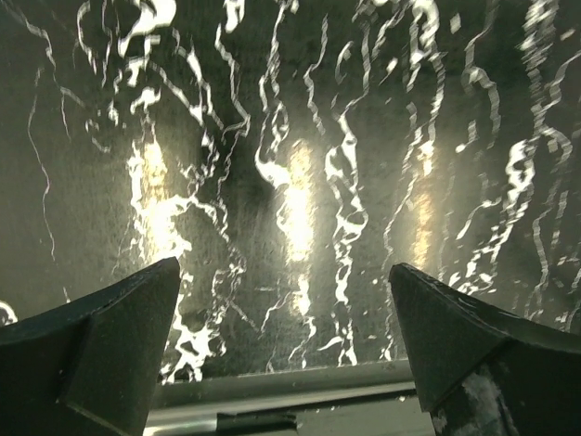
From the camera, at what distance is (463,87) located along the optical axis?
0.289 meters

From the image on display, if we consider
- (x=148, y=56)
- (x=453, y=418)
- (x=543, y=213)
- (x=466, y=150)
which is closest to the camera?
(x=453, y=418)

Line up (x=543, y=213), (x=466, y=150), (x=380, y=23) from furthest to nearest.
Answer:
1. (x=543, y=213)
2. (x=466, y=150)
3. (x=380, y=23)

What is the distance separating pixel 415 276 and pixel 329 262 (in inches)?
6.98

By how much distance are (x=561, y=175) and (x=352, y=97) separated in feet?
0.696

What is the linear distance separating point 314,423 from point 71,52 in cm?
35.7

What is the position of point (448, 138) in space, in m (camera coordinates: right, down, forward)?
(0.130, -0.065, 0.297)

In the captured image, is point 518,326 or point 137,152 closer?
point 518,326

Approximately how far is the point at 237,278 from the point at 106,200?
0.371 ft

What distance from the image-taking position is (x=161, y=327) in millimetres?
124

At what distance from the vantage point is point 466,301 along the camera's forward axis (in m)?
0.104

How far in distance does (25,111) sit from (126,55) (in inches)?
3.01

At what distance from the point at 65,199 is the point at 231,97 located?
0.138m

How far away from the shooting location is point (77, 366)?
0.240 feet

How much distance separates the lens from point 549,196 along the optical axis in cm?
32.7

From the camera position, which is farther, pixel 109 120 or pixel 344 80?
pixel 344 80

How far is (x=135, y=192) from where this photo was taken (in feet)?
0.860

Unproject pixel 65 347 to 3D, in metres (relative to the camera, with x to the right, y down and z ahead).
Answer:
(-0.044, 0.025, 0.069)

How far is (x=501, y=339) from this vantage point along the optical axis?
0.071 metres

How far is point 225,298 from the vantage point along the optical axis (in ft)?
0.960

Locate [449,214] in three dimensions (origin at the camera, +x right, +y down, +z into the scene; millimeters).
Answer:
(138, -3, 312)

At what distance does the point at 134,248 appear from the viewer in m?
0.271
